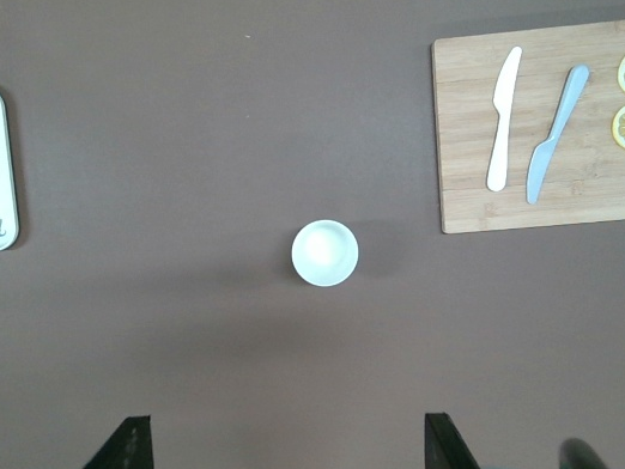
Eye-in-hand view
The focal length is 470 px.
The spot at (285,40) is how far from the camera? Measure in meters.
0.590 m
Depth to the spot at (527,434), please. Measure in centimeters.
61.8 cm
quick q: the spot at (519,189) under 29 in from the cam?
Yep
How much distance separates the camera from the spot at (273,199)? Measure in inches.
24.0 in
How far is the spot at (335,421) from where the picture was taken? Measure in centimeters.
63.2 cm
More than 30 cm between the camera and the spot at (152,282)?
Yep
